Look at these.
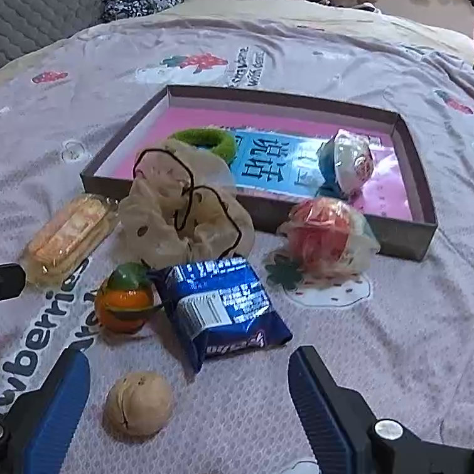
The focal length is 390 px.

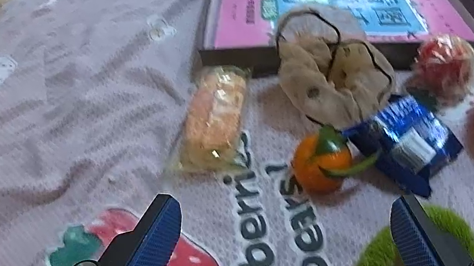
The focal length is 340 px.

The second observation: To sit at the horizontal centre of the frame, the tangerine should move left.
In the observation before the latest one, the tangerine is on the left.
